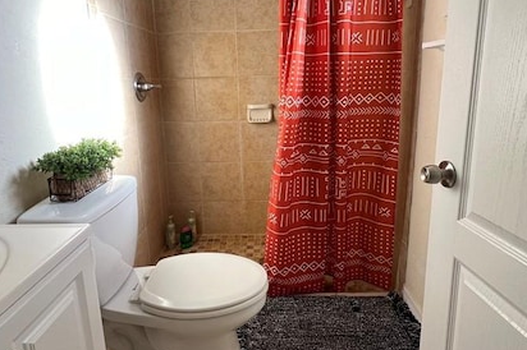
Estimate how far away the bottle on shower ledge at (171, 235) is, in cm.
237.3
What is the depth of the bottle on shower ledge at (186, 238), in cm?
237.9
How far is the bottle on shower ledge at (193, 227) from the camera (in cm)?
245.5
